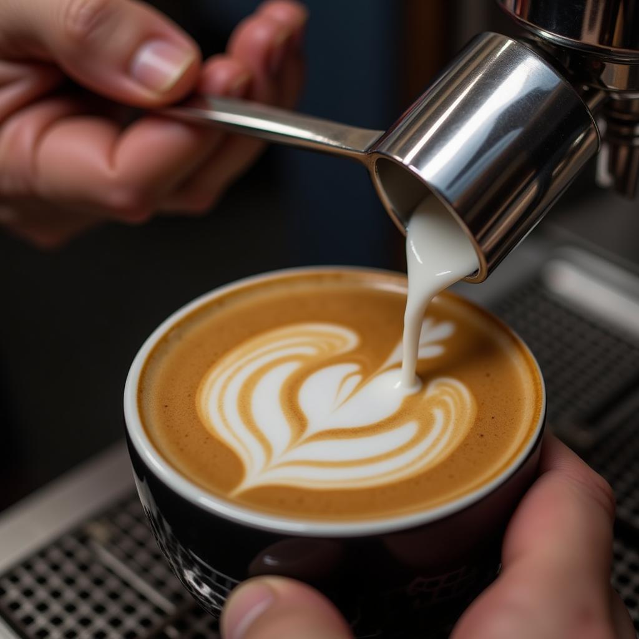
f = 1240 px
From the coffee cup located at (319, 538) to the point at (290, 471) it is 3.3cm.
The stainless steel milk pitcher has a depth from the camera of 28.9cm.
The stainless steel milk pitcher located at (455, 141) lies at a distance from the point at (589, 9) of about 4.6cm.
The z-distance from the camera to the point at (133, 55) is 41.5cm.
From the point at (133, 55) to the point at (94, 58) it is 1.3cm.
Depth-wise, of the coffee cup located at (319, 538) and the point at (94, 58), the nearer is the coffee cup located at (319, 538).
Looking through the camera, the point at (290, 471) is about 30.7cm away.
